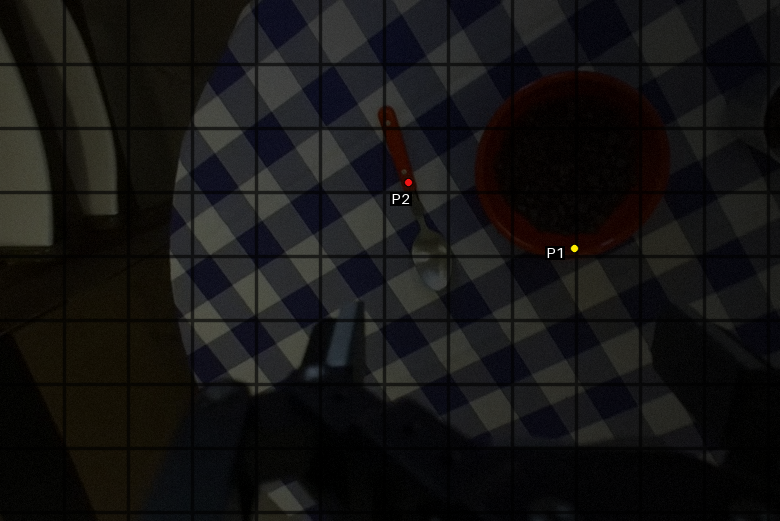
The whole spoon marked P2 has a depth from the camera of 53.6cm.
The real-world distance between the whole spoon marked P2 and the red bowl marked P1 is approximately 17.5cm.
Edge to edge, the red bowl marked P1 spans 16.2cm.
